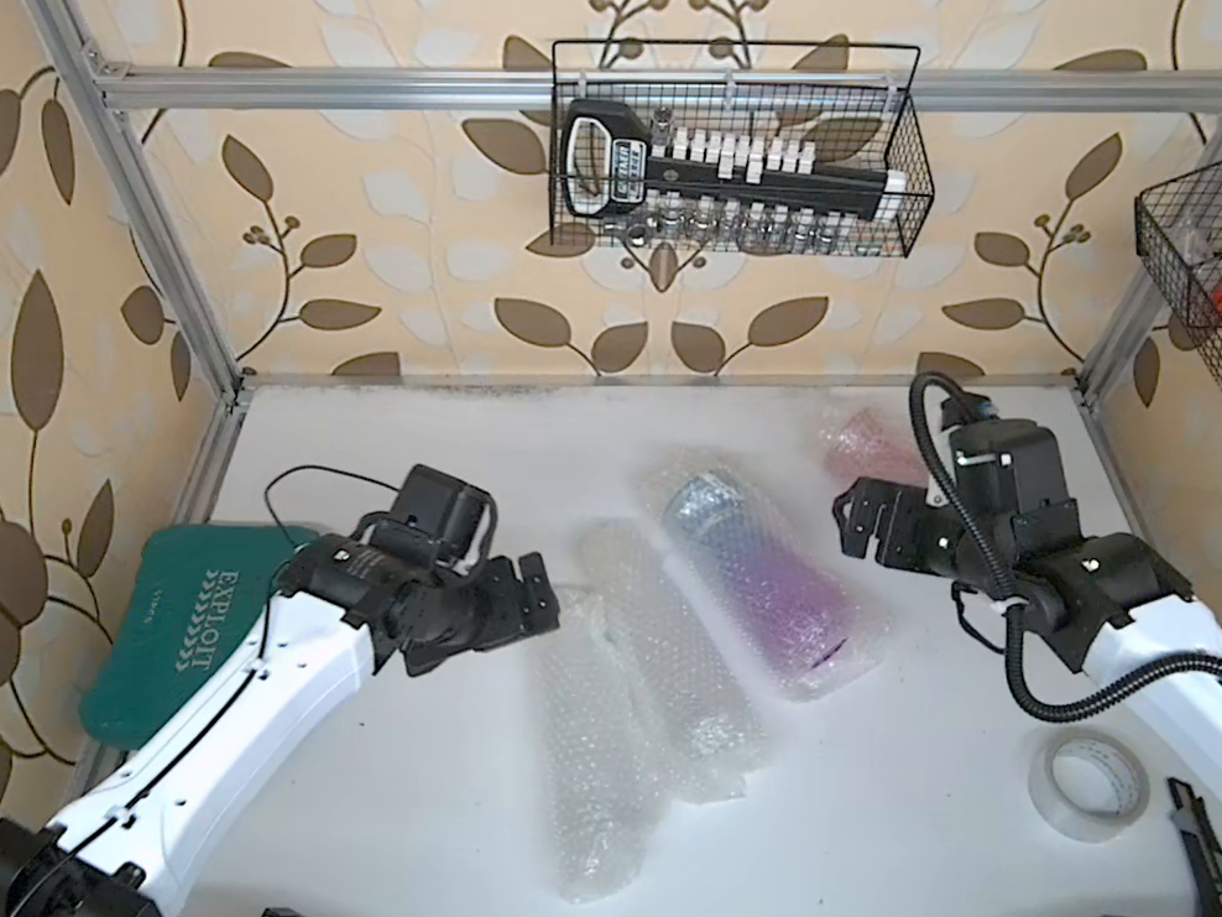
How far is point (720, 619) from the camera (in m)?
0.979
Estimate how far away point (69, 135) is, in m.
0.940
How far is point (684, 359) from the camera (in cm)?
125.1
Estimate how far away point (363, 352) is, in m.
1.236
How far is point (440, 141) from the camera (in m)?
0.999
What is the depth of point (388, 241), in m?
1.104
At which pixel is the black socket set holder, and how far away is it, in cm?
(615, 165), 86.1 cm
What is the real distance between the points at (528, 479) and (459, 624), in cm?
46.0
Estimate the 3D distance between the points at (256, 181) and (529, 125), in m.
0.325
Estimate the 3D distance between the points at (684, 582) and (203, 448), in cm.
68.4
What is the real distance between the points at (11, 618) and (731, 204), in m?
0.780
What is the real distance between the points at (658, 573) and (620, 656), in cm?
14.0
